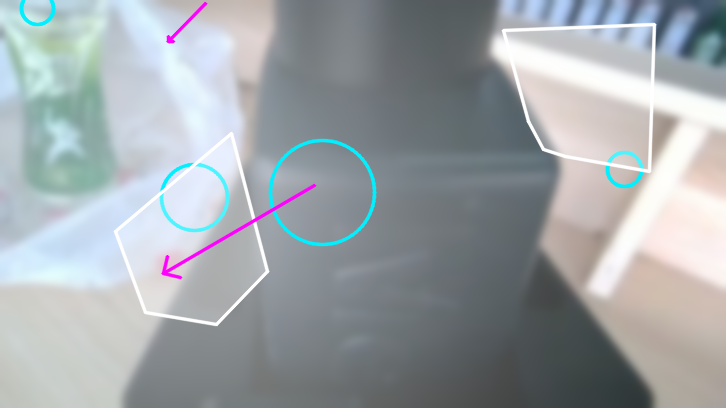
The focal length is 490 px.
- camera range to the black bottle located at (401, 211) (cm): 5.9
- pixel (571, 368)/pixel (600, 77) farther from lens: pixel (600, 77)
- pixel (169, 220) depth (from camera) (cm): 34.0
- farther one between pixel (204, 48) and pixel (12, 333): pixel (204, 48)
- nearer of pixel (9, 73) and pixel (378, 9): pixel (378, 9)
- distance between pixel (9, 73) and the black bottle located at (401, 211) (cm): 48.2
